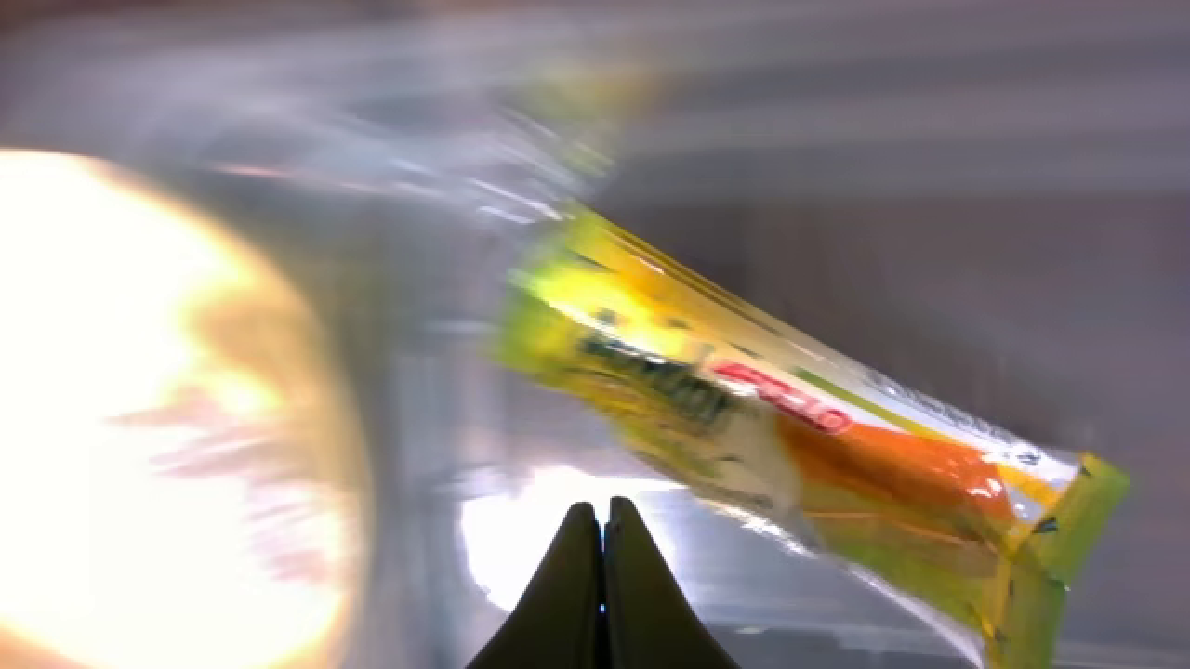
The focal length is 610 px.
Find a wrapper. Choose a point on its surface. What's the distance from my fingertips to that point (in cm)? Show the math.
Where the fingertips would meet: at (588, 553), depth ≈ 9.5 cm
Wrapper: at (885, 482), depth ≈ 15.0 cm
Ahead = object depth − fingertip depth = 15.0 − 9.5 = 5.5 cm
Right of the fingertips ≈ 7.4 cm
Down from the fingertips ≈ 0.3 cm
Straight-line distance = √(ahead² + right² + down²) = √(5.5² + 7.4² + 0.3²) = 9.2 cm
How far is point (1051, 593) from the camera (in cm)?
14.7
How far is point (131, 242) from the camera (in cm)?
18.5
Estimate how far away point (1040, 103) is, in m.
0.139
